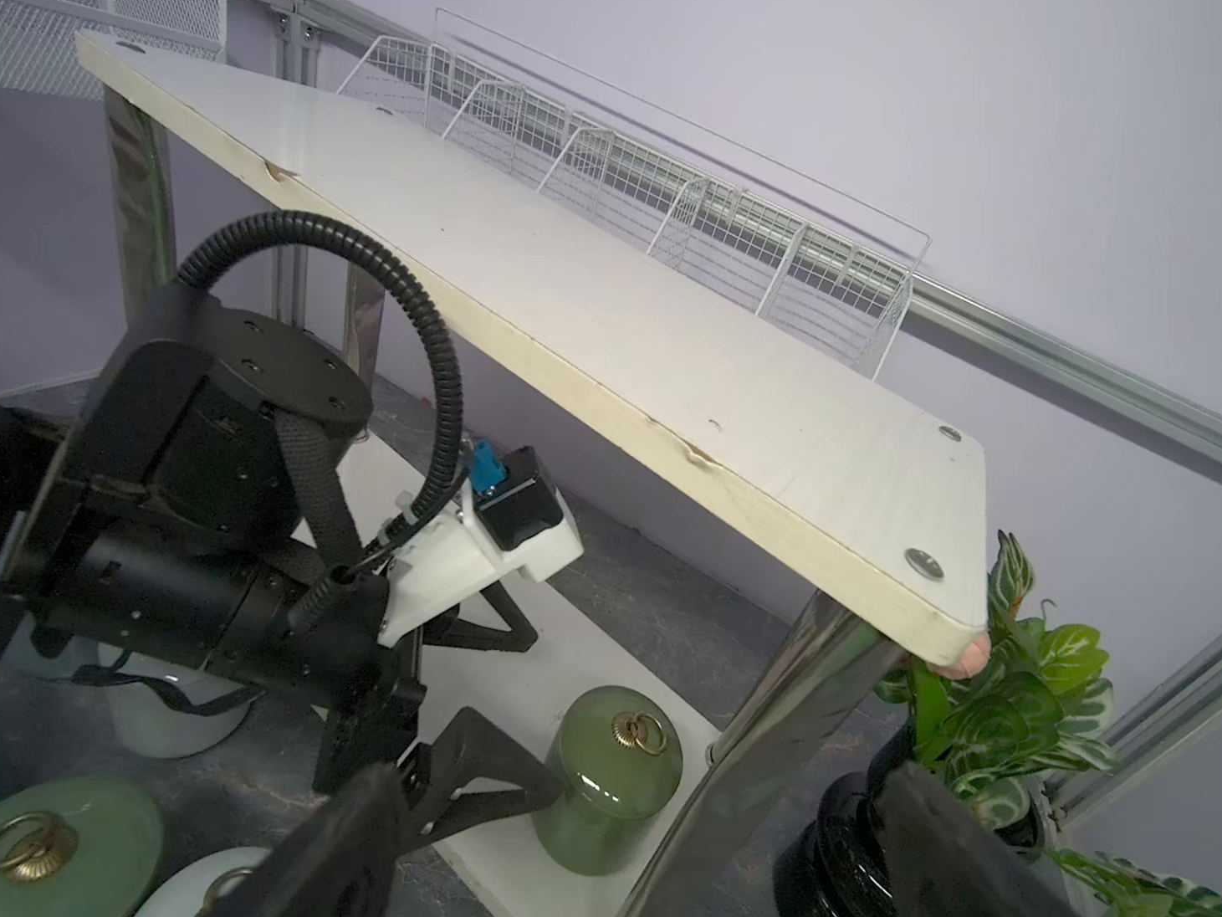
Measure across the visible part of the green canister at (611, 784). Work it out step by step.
Real size ≈ 7.1 cm
Edges: (547, 755), (662, 807)
Apparent size = √((662 − 547)² + (807 − 755)²) = 126 px
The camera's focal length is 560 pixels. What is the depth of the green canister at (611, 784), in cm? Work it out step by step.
Depth = focal length × real size ÷ apparent size = 560 × 7.1 ÷ 126 = 31.6 cm
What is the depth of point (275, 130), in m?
0.29
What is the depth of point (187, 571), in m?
0.18
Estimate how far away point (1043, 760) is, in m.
0.27
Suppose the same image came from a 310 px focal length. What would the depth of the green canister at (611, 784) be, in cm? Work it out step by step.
Depth = focal length × real size ÷ apparent size = 310 × 7.1 ÷ 126 = 17.5 cm
